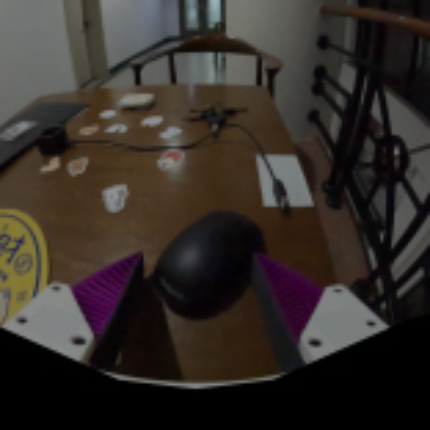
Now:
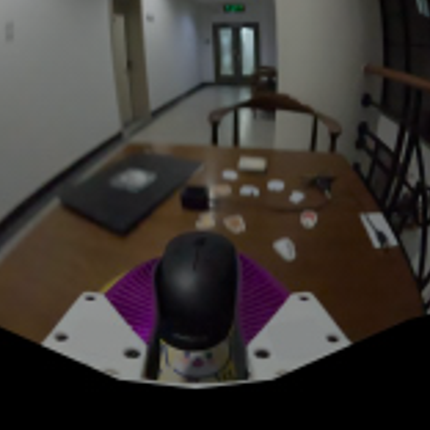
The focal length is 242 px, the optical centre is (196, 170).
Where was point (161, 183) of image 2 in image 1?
[36, 129]
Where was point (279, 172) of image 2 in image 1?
[166, 108]
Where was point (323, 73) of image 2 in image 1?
[272, 14]
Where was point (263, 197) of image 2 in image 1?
[129, 135]
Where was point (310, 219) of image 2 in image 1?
[172, 159]
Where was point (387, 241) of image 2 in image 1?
[287, 196]
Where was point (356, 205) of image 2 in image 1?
[254, 144]
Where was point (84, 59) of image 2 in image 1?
[34, 24]
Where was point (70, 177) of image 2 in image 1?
hidden
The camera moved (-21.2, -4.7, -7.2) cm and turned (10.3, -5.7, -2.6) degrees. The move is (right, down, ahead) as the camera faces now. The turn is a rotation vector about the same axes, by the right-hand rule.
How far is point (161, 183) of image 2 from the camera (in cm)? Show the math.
In image 1: (36, 129)
Lens distortion: too large to triangulate
Depth by eye ~ 53.7 cm
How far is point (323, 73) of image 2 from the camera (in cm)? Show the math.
In image 1: (272, 14)
Lens distortion: too large to triangulate
Depth by eye ~ 126.5 cm
